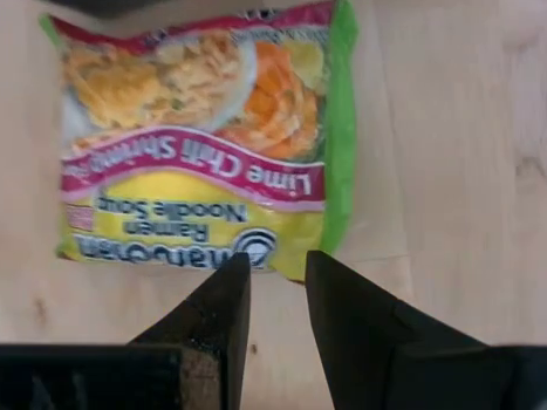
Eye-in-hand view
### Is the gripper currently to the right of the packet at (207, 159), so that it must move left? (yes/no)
Yes.

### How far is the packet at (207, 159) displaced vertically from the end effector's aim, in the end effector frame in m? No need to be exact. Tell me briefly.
You need 0.02 m up.

